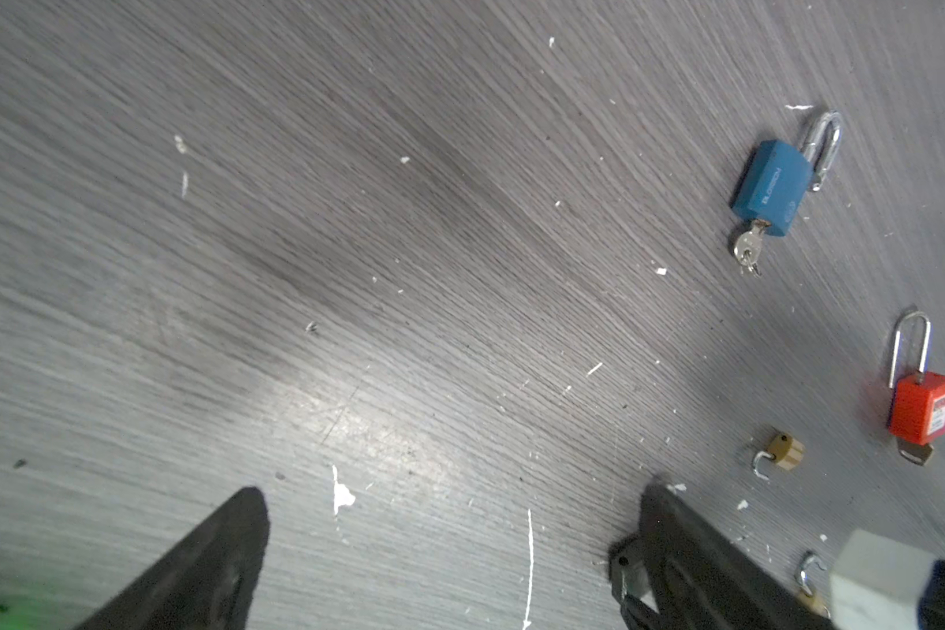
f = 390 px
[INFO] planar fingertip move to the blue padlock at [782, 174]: right: 17 centimeters and up: 5 centimeters
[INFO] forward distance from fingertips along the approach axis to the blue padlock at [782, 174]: 13 centimeters
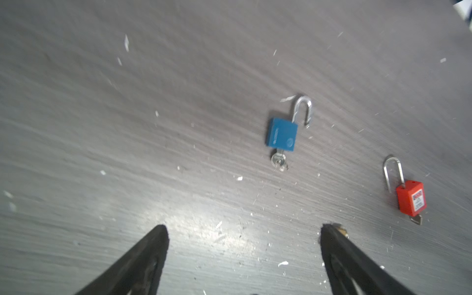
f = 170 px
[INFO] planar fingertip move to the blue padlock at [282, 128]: right: 5 centimeters and up: 1 centimeter
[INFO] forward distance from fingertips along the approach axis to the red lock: 15 centimeters
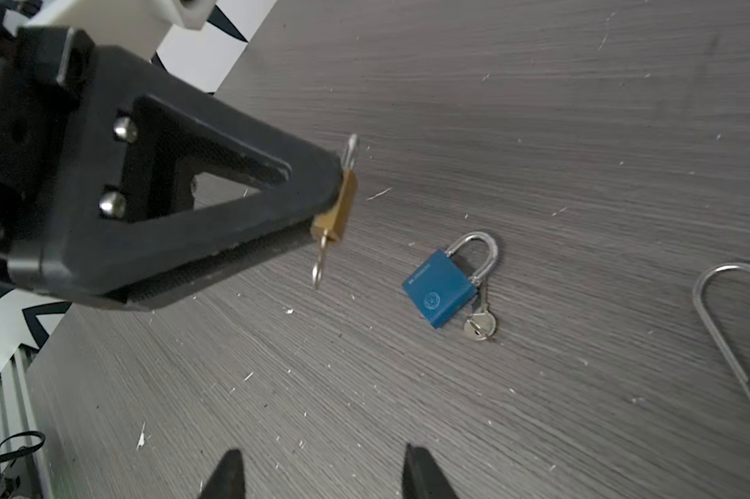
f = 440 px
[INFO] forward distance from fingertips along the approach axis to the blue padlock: 17 centimeters
